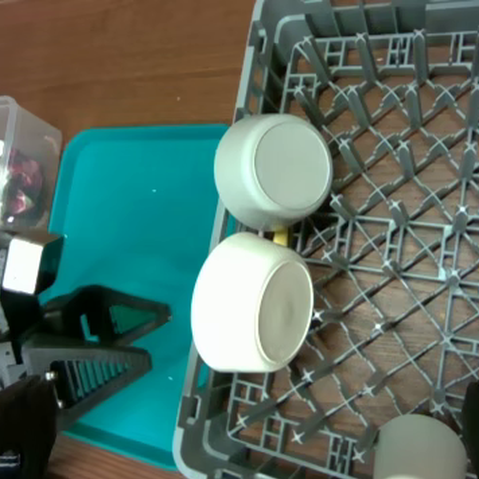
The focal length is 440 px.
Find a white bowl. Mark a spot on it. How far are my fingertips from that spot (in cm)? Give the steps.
Where the fingertips would meet: at (257, 400), depth ≈ 9.5 cm
White bowl: at (252, 304), depth ≈ 34.1 cm
Ahead = object depth - fingertip depth = 34.1 - 9.5 = 24.6 cm
Right of the fingertips ≈ -0.5 cm
Down from the fingertips ≈ 1.6 cm
Distance = sqrt(ahead^2 + right^2 + down^2) = sqrt(24.6^2 + (-0.5)^2 + 1.6^2) = 24.7 cm
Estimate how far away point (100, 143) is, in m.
0.636
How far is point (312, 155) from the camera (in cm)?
40.8
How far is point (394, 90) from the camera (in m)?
0.461
